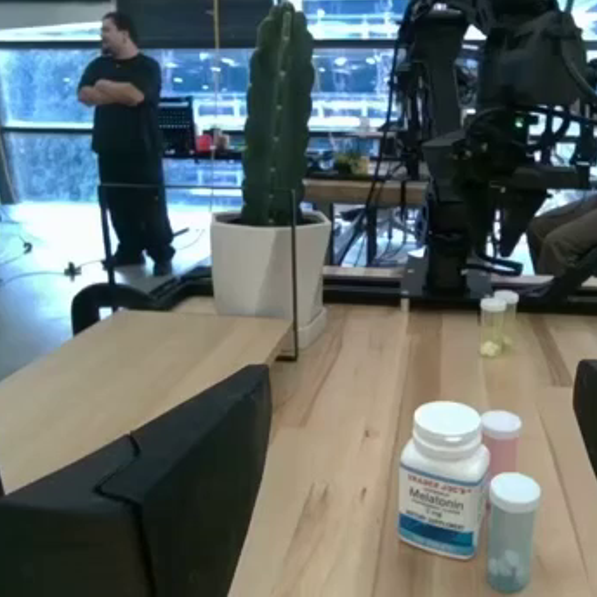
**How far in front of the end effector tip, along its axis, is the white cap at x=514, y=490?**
Roughly 14.7 cm.

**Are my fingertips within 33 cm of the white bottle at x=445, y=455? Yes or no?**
Yes

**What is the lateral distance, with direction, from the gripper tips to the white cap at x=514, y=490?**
Maybe 6.5 cm right.

